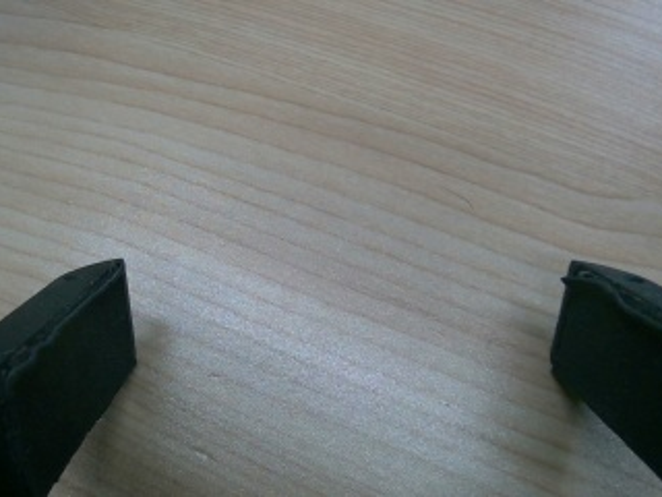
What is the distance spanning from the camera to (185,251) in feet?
0.35

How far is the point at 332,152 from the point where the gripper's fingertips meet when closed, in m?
0.03

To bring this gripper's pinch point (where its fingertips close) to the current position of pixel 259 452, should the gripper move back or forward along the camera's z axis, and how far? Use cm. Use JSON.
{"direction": "back", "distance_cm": 2.5}

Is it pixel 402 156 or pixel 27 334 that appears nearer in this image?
pixel 27 334

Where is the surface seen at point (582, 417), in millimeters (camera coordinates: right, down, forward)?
(51, 34, 95)

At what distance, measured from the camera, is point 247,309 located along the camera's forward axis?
10.1 cm

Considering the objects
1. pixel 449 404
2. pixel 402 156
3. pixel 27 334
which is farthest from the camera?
pixel 402 156

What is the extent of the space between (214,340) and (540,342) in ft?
0.23

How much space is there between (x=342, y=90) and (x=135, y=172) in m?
0.06

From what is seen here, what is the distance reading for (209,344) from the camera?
0.10 meters

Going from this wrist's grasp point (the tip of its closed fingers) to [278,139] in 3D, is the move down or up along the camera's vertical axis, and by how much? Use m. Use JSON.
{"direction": "up", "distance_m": 0.036}

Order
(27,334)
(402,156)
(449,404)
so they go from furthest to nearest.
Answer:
(402,156), (449,404), (27,334)

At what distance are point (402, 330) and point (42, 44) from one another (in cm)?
14.1

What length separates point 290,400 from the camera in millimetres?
93

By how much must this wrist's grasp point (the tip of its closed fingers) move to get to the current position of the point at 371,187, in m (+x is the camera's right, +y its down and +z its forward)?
(0.009, -0.022, 0.005)

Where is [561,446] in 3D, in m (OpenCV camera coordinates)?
(0.046, 0.039, 0.092)

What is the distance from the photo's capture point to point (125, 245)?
0.11 m

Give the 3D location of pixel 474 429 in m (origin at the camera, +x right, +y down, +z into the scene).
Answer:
(0.029, 0.037, 0.093)

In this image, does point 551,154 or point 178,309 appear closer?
point 178,309

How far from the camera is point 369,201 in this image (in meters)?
0.12

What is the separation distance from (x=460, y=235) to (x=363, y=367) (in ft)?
0.14

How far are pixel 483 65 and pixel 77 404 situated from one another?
0.453ft

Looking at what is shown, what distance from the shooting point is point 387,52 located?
0.462ft

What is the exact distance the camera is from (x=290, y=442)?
3.52 inches

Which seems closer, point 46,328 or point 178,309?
point 46,328

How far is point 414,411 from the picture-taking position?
0.307 ft

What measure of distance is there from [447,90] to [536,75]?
28 mm
